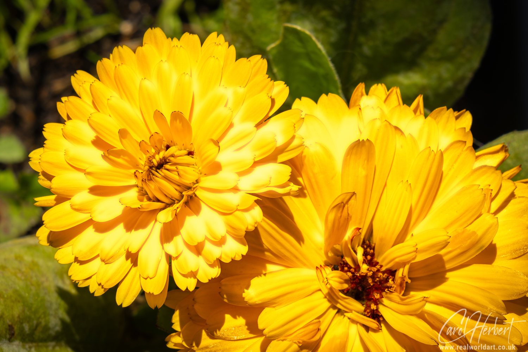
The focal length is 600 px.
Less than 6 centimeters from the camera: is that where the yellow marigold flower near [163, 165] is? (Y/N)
N.
